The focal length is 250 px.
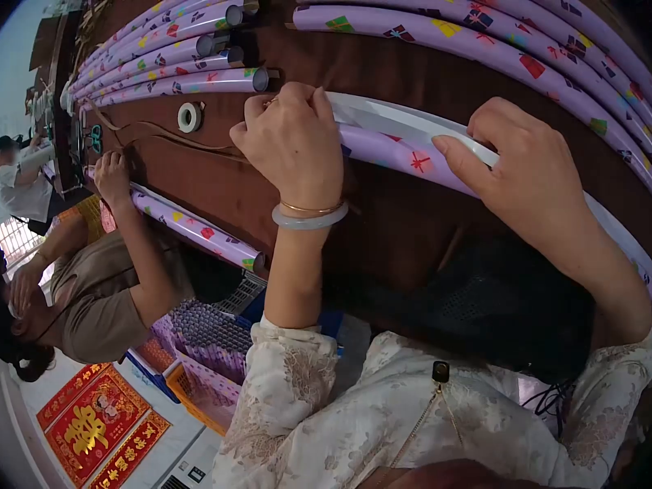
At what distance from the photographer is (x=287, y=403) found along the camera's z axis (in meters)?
0.22

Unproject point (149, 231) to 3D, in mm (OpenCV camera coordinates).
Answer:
(-396, -31, 460)

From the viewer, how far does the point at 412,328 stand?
1.009 feet

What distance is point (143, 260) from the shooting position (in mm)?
444

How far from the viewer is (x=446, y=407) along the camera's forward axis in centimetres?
19.5

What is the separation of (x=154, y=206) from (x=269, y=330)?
326 millimetres

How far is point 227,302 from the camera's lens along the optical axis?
1.31m

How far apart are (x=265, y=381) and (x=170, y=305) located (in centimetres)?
44.6

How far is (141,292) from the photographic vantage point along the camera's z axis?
1.416 ft

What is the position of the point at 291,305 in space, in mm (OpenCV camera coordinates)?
(-38, 68, 269)

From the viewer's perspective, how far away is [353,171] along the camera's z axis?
0.26 meters

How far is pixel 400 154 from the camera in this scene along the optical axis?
7.84 inches

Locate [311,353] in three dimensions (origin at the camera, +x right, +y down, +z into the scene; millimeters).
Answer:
(-16, 128, 273)

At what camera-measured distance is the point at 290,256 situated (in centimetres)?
23.0
